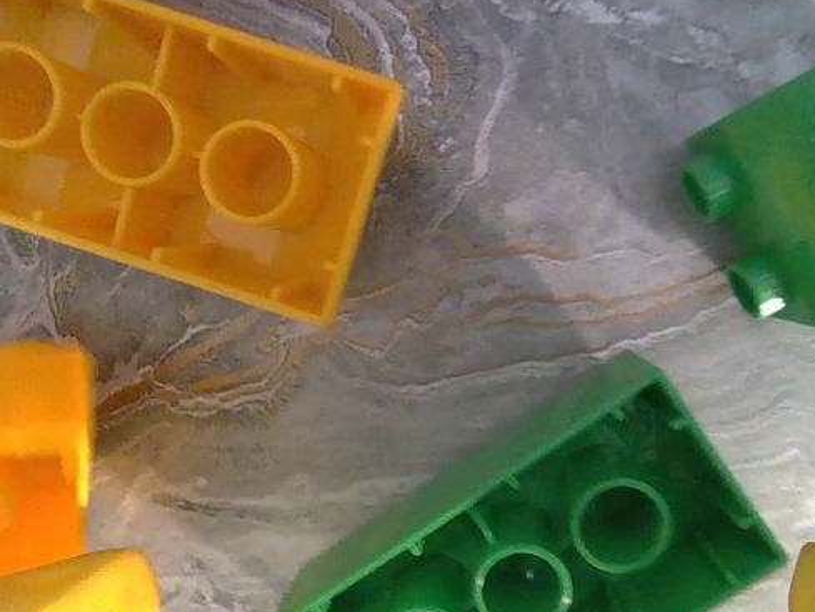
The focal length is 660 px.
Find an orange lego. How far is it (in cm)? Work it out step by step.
Pixel: (192, 150)
Opposite edges: (88, 250), (166, 9)
Apparent size = √((166 − 88)² + (250 − 9)²) = 253 px
True size ≈ 3.1 cm
Depth = focal length × true size / apparent size = 660 × 3.1 / 253 = 8.1 cm
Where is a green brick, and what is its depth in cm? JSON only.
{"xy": [592, 531], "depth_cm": 9.2}
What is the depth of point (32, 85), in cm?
8.6
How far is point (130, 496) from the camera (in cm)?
11.1
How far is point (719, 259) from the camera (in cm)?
10.2
